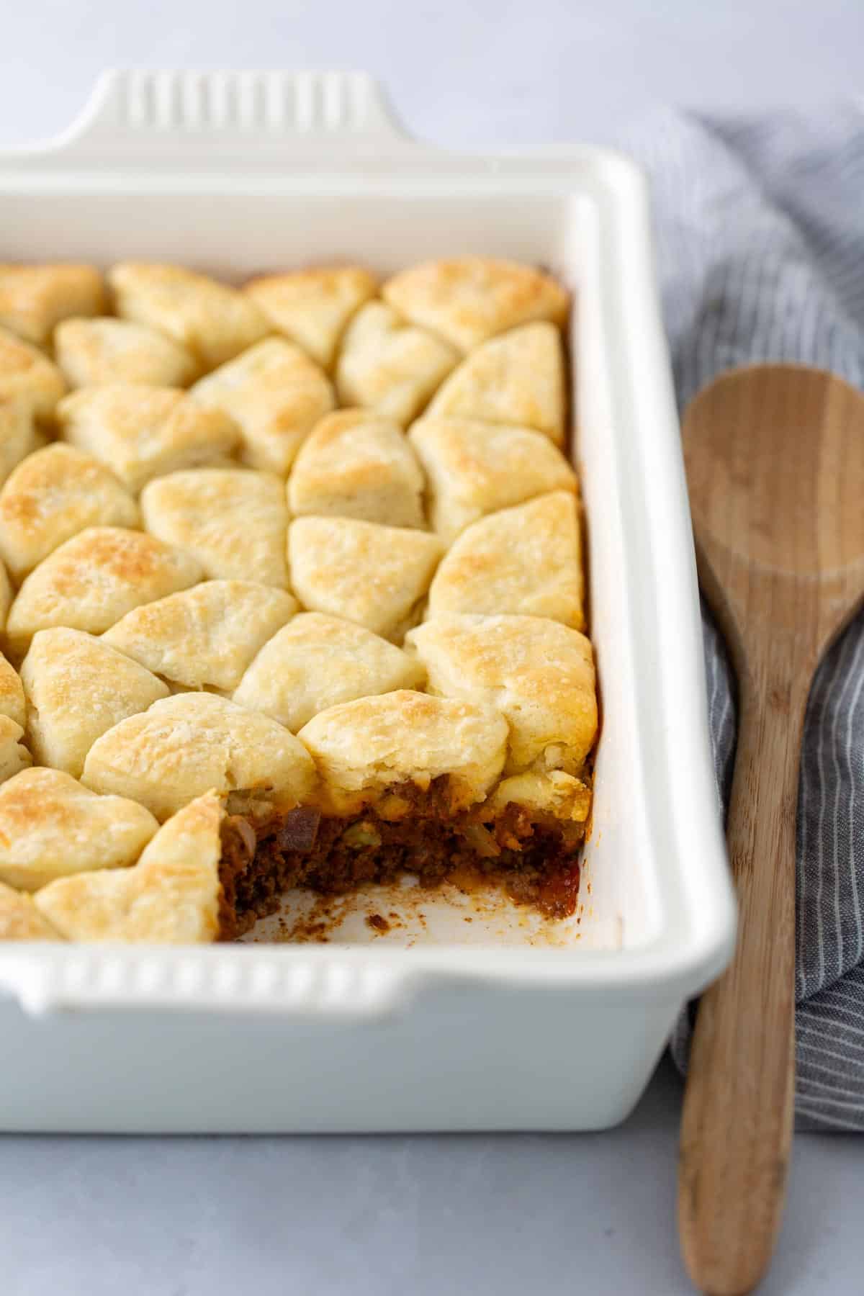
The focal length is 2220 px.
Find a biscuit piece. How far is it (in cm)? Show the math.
Pixel: (201, 756)
Opposite edges: (90, 751), (309, 761)
Span in pixels = √((309 − 90)² + (761 − 751)²) = 219 px
Actual span ≈ 5.8 cm
Depth = focal length × actual span / span in pixels = 2220 × 5.8 / 219 = 58.8 cm
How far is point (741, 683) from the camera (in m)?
0.65
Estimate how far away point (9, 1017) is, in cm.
51.4
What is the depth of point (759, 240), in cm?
79.2
